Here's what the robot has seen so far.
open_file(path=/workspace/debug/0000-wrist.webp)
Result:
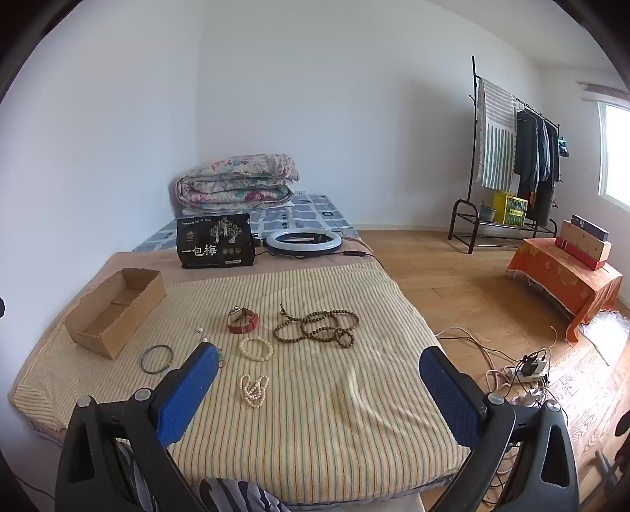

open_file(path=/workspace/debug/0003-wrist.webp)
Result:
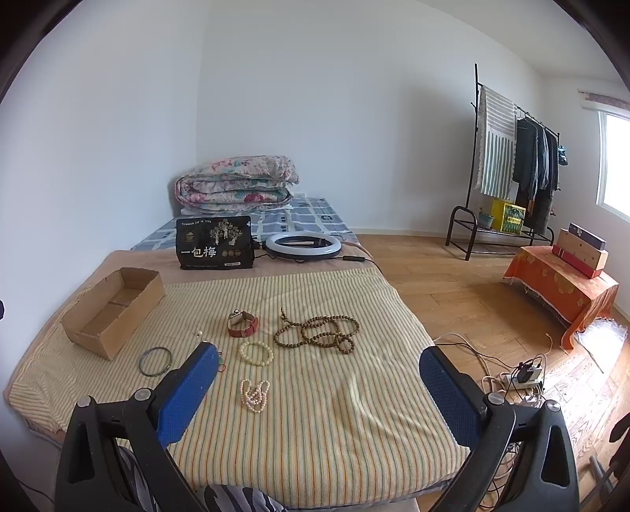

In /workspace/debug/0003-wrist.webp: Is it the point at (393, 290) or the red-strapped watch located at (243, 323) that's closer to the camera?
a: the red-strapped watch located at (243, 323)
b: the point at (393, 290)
a
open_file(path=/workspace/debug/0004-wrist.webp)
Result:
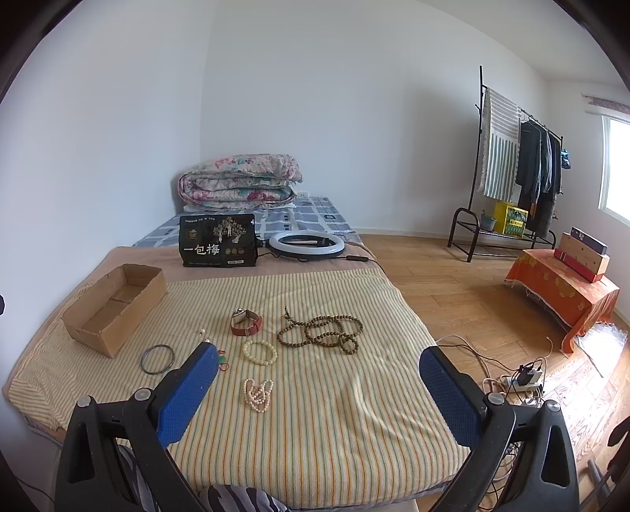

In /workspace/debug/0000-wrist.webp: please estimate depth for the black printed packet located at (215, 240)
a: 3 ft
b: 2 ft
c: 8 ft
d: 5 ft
b
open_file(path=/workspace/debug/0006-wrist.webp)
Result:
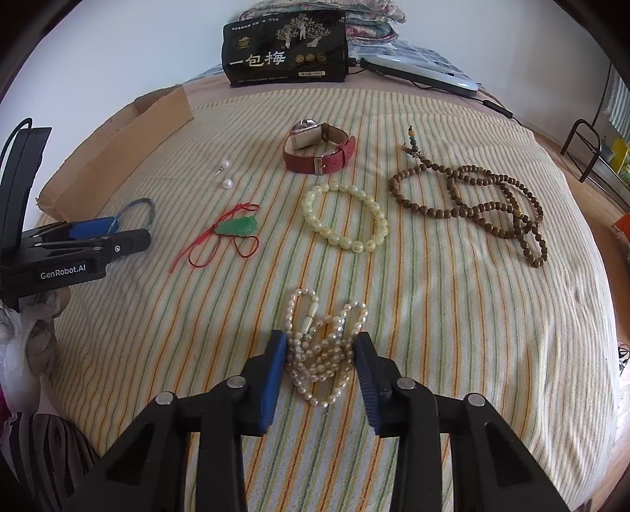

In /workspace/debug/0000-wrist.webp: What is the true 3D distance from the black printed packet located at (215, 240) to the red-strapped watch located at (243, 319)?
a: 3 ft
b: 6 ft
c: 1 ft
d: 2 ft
c
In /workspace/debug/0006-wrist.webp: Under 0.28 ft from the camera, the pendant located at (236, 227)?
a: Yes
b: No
b
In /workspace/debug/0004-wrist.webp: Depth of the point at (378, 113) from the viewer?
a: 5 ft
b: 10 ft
a
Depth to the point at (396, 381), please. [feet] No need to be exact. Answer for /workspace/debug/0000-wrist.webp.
1 ft
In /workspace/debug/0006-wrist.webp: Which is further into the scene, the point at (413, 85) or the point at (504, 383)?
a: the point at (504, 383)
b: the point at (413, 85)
b
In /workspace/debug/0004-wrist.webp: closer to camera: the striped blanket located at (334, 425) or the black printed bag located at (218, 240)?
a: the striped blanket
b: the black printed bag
a
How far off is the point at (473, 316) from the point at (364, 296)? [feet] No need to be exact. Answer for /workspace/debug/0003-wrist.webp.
3 ft
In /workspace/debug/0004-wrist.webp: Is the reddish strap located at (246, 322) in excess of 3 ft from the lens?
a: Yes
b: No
b
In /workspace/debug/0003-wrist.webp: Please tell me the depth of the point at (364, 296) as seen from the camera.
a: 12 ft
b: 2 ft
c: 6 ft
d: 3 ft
b
